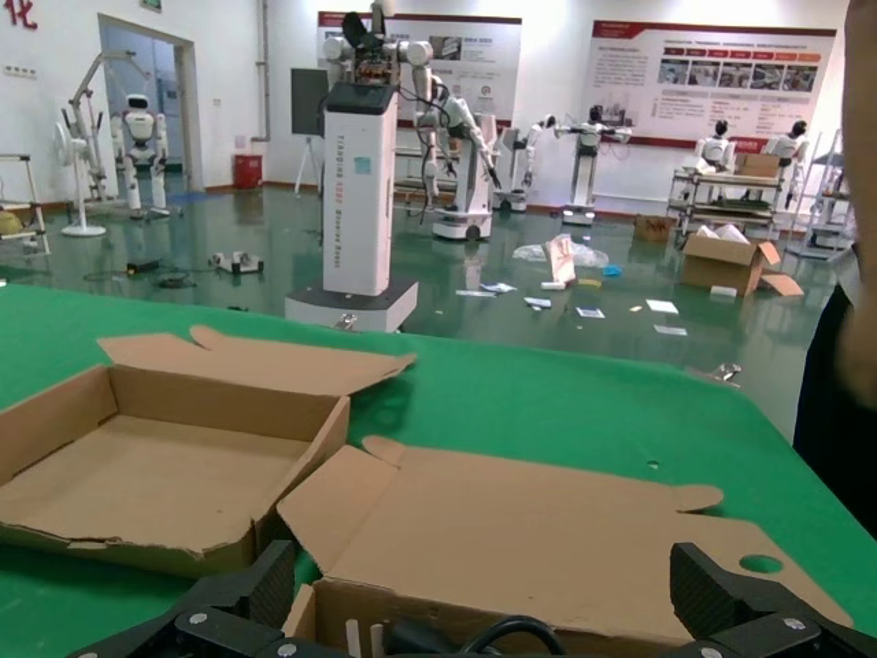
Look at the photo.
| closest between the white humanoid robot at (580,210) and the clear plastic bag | The clear plastic bag |
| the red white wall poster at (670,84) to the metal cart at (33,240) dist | 6.534 meters |
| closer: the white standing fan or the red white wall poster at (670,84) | The white standing fan |
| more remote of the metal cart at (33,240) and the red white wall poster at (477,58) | The red white wall poster |
